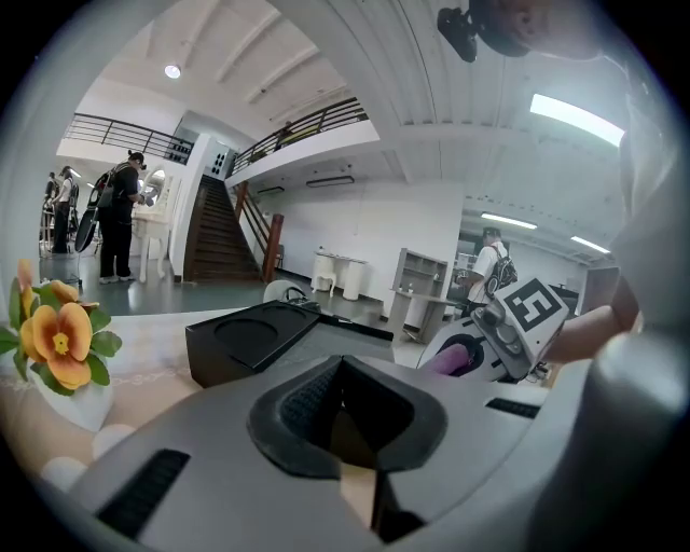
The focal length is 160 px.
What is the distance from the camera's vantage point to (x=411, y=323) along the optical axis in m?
2.530

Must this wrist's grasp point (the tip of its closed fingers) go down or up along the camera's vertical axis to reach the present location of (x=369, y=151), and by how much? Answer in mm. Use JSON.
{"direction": "up", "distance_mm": 1876}

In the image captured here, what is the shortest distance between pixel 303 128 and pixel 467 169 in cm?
314.8

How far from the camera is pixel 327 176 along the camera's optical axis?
3230 millimetres

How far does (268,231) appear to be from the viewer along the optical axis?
9.569 ft

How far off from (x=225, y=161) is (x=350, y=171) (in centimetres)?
465.9

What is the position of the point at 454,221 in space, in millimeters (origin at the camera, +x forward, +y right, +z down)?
(2396, 1965, -950)

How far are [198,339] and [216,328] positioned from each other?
33mm

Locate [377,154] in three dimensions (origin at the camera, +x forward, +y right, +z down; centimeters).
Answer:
(231.7, 62.9, -204.0)

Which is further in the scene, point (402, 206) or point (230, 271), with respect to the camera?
point (402, 206)

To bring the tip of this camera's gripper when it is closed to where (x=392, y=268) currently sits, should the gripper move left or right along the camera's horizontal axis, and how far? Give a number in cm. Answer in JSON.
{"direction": "right", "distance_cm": 97.1}

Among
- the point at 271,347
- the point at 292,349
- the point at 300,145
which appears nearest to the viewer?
the point at 271,347

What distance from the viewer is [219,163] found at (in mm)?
4151

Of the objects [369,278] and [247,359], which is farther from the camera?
[369,278]

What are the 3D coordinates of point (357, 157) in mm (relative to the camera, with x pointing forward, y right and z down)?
(2522, 306, -2118)

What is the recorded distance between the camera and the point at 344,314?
2.201m

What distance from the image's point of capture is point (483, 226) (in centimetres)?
304.2

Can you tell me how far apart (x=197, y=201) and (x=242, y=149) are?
4.407 m

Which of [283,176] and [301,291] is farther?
[283,176]

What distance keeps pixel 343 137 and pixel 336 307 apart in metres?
2.582

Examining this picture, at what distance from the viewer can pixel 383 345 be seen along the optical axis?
0.270 metres

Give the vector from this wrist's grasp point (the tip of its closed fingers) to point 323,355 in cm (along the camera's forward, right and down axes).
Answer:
(10.0, -3.0, 5.5)

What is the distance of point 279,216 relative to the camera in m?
2.714

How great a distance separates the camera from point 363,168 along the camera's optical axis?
9.251 feet

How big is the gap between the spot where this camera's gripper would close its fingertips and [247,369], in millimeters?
101

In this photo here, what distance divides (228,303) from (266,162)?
3.234 metres

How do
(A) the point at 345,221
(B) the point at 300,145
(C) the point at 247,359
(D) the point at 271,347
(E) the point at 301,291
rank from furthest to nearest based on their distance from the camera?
(A) the point at 345,221
(B) the point at 300,145
(E) the point at 301,291
(D) the point at 271,347
(C) the point at 247,359
